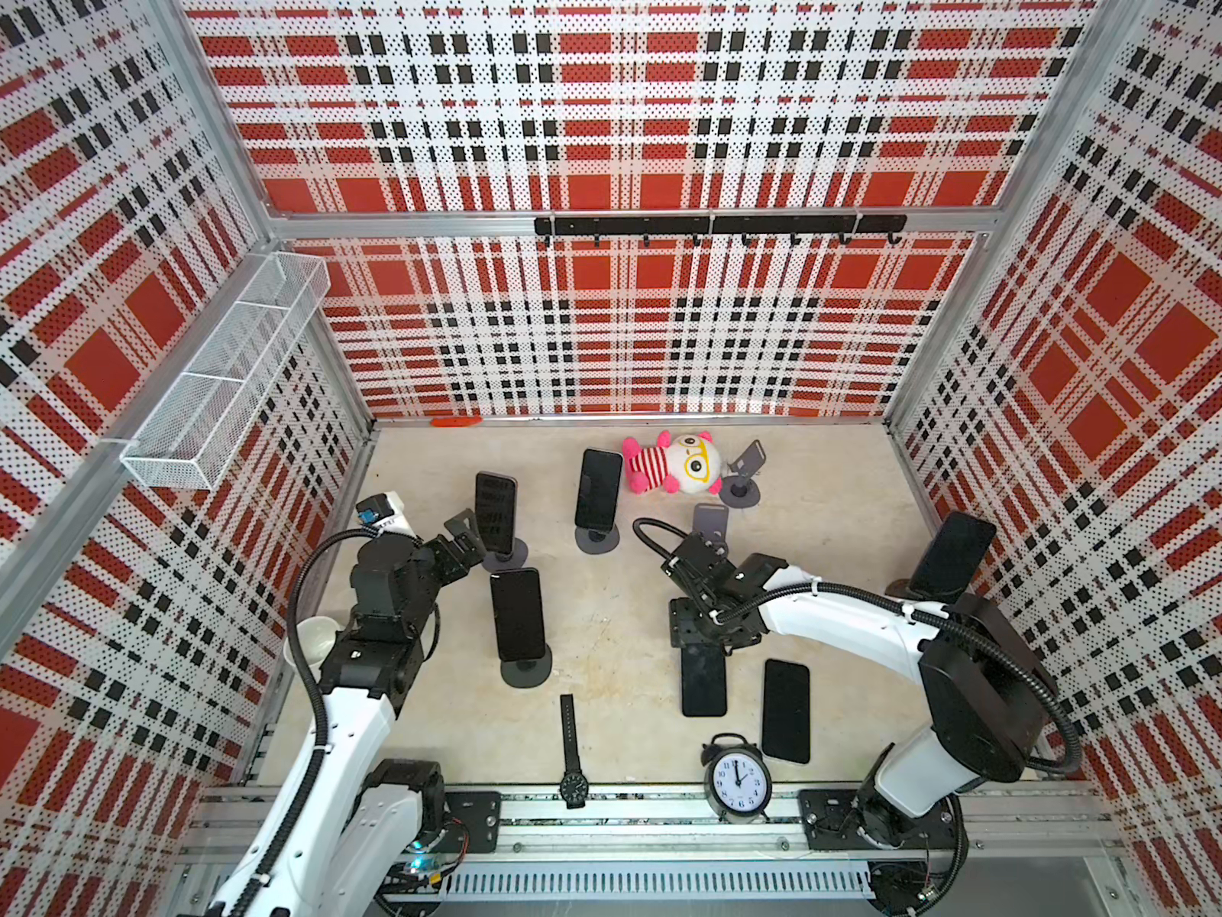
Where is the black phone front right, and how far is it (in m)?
(785, 689), 0.855 m
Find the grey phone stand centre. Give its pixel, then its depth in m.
(710, 518), 0.961 m
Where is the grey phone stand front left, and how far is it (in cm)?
(516, 672), 88.3 cm
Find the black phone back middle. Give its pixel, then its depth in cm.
(600, 476), 94.6 cm
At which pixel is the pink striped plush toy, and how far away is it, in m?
(691, 463), 1.058 m
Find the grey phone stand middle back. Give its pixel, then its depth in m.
(589, 540), 1.038 m
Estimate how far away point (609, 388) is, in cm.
124.2
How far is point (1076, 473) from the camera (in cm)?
79.8
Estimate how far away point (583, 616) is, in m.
0.95
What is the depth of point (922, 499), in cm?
116.2
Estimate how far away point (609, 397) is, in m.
1.26
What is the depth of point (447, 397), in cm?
124.3
